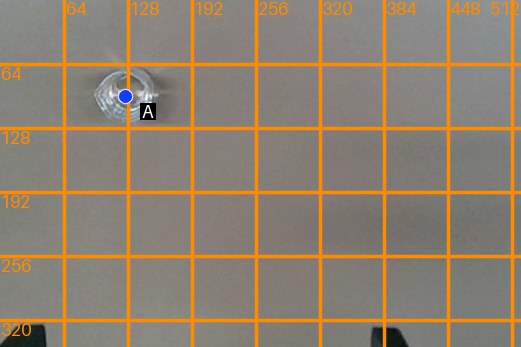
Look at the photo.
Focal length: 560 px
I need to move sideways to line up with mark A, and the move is 11.3 centimetres left.
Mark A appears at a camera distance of 56.9 centimetres.
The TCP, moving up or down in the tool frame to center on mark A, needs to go 5.6 centimetres up.
